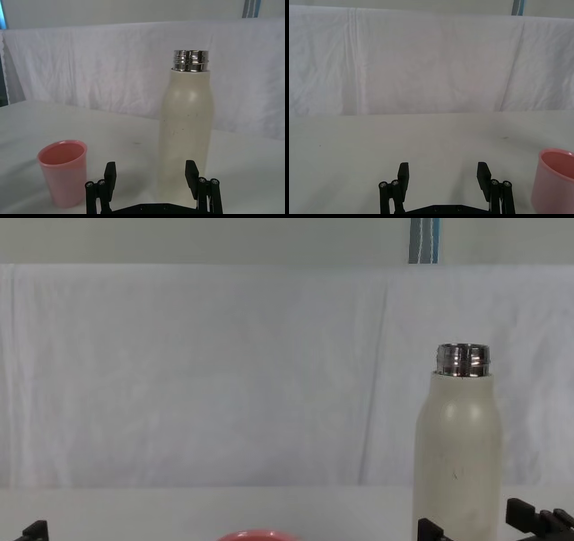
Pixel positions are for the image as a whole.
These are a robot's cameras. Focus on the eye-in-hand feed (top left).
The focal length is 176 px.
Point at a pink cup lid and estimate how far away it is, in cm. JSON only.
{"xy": [63, 172], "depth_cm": 23.3}
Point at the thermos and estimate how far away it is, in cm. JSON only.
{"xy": [187, 129], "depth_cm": 20.7}
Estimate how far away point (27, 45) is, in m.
0.790
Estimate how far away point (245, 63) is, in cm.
49.4
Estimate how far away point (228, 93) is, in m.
0.534
